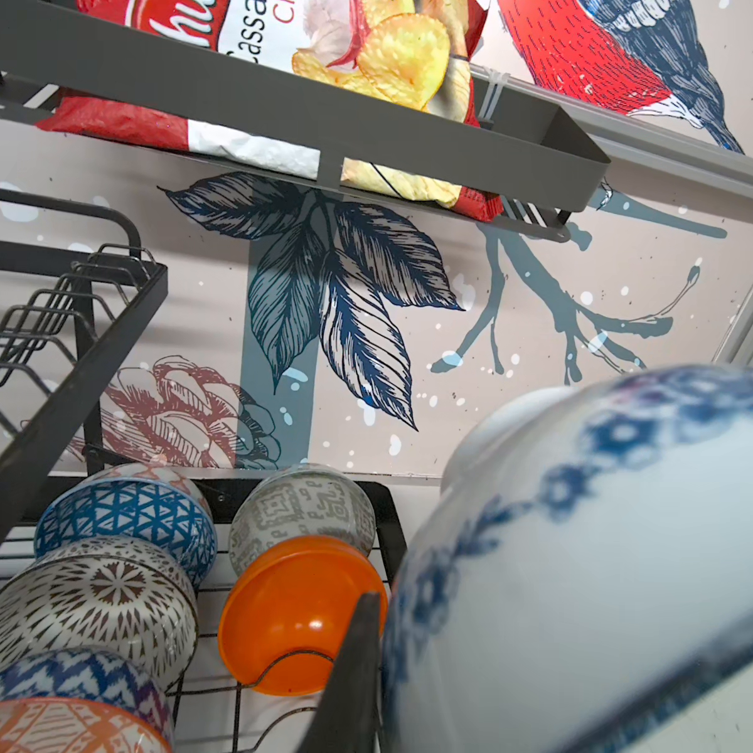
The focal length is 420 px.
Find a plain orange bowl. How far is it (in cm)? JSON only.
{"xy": [292, 602], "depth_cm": 30.1}
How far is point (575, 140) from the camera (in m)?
0.351
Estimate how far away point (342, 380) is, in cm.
52.1
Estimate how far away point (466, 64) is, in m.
0.298
